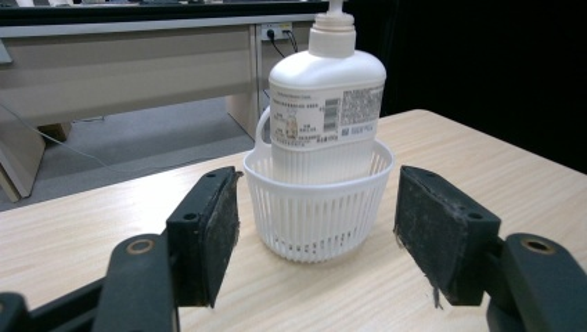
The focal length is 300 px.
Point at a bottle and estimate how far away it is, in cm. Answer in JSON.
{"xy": [327, 80], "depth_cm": 22.0}
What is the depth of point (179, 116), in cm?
219.4
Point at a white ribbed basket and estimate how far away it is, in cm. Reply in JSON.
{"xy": [314, 217], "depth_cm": 25.7}
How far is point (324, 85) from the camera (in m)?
0.220
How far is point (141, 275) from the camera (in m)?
0.058
